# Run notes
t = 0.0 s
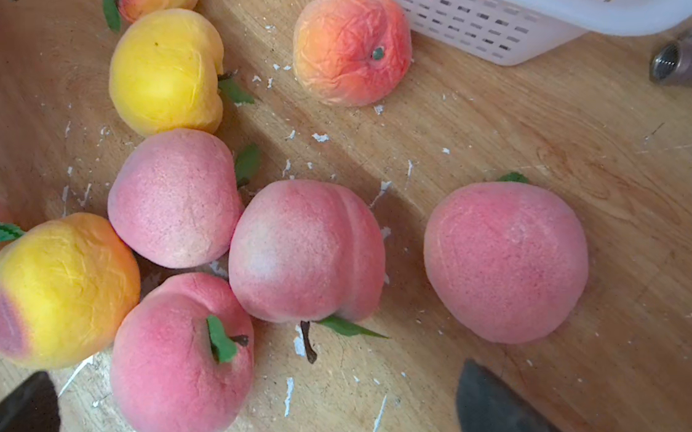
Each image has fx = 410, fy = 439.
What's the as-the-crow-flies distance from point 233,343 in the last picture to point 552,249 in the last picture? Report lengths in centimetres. around 15.1 cm
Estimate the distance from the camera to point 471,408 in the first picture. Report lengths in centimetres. around 10.8 cm
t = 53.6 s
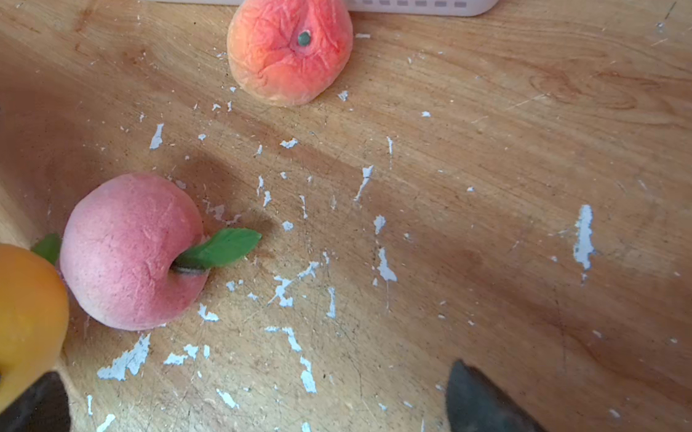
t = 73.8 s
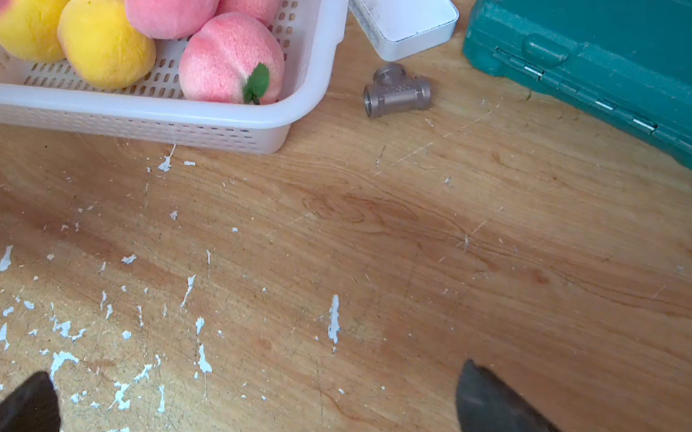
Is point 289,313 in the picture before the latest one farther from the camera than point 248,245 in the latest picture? no
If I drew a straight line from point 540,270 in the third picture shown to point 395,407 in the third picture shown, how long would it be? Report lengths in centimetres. around 12.7 cm
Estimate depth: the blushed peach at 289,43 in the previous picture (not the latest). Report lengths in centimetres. around 20.8 cm
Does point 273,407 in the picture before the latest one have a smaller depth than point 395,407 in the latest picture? yes
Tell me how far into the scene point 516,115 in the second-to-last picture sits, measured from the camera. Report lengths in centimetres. around 23.9 cm
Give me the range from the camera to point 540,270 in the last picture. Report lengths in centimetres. around 31.0 cm
